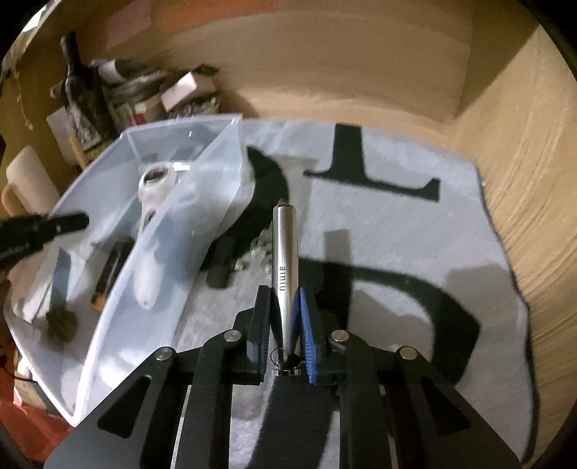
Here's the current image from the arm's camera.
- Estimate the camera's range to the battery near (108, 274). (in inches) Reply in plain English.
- Maybe 5.9 inches.
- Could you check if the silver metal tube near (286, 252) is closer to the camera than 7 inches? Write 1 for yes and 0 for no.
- 1
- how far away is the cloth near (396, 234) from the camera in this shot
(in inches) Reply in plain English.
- About 7.3 inches.
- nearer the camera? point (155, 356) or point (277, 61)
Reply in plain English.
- The closer one is point (155, 356).
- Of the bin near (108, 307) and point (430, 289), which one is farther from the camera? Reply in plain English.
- point (430, 289)
